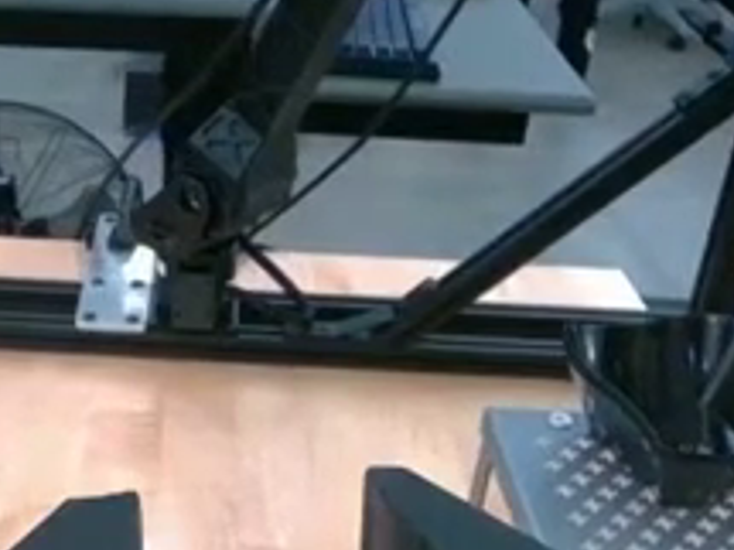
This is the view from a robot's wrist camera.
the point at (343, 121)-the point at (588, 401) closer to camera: the point at (588, 401)
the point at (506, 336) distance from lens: 34 inches
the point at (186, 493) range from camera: 26 inches
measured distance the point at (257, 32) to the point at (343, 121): 22 inches
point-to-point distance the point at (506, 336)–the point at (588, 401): 16 inches
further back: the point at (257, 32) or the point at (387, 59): the point at (387, 59)
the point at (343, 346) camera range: 32 inches
